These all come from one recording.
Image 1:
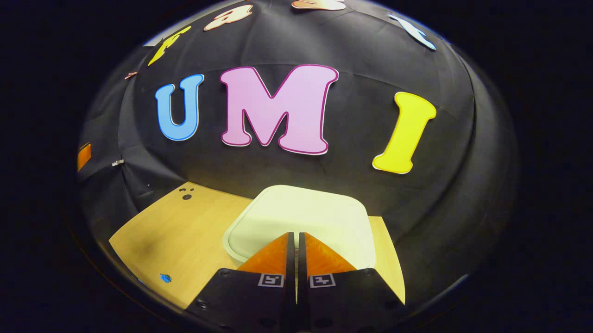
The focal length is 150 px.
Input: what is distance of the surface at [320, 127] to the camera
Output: 0.385 meters
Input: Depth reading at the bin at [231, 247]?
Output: 0.149 meters
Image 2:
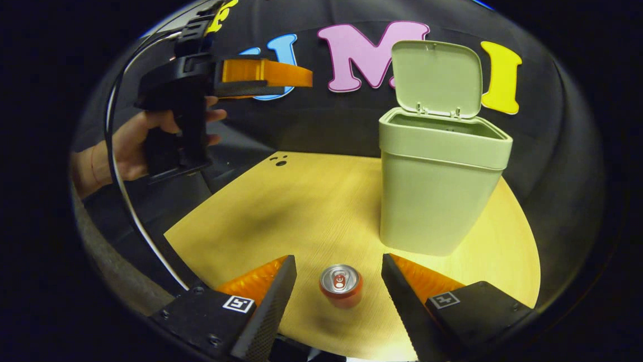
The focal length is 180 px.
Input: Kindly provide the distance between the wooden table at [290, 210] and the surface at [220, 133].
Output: 0.703 meters
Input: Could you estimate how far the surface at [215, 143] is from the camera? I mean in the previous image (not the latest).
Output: 0.473 meters
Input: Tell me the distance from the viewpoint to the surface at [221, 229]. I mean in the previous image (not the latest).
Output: 0.464 meters
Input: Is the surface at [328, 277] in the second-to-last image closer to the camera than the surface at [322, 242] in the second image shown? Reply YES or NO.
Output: YES
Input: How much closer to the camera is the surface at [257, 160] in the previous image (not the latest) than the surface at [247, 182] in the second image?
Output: 0.204 meters
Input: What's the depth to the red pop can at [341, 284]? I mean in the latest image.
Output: 0.172 meters
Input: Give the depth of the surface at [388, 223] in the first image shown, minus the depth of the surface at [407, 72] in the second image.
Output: 0.298 meters
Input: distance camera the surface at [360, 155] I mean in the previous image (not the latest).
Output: 0.415 meters
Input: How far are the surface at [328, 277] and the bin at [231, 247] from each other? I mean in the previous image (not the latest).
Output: 0.136 meters
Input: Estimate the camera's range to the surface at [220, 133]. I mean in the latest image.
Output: 0.844 meters
